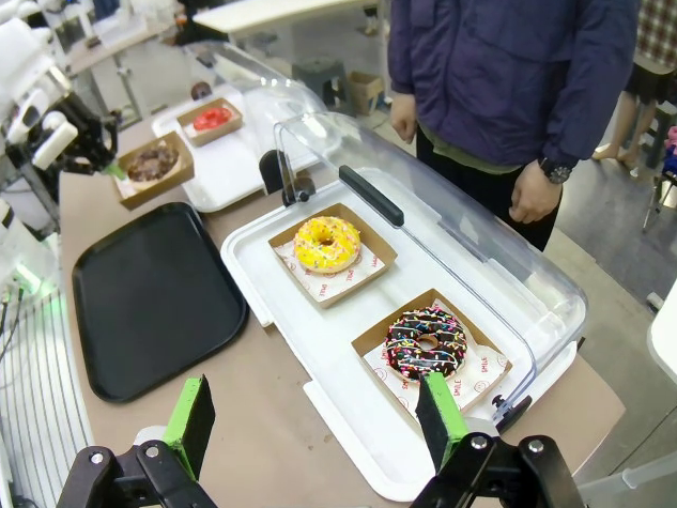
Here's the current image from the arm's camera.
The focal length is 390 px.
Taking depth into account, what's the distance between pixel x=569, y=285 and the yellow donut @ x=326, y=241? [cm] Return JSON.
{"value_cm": 33.5}
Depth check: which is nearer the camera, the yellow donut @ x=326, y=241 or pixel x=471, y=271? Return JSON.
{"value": "pixel x=471, y=271"}
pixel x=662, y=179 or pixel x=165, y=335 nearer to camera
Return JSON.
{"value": "pixel x=165, y=335"}
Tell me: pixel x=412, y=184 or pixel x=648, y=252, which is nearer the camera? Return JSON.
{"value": "pixel x=412, y=184"}
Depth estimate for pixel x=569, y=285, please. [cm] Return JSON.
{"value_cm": 31.3}
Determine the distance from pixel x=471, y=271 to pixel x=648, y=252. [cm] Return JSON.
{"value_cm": 186.0}
